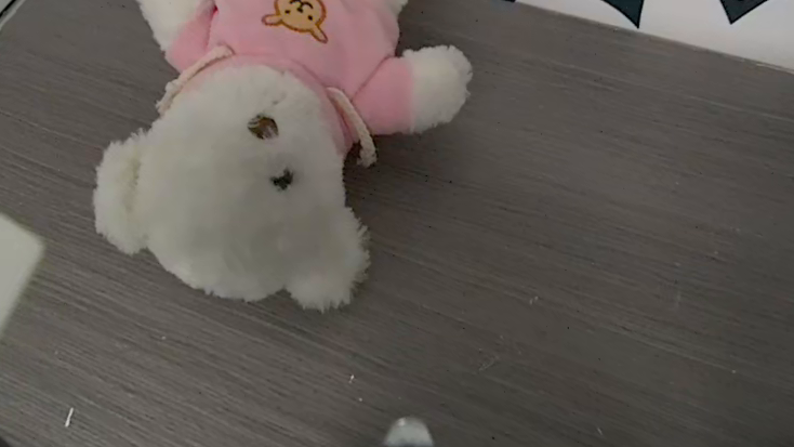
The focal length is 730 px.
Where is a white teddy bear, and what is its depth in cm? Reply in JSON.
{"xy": [217, 192], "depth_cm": 37.5}
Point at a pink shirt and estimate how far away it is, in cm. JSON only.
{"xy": [296, 15], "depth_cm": 43.8}
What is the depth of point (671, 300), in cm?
41.8
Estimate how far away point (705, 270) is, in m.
0.426
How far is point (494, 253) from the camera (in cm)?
44.4
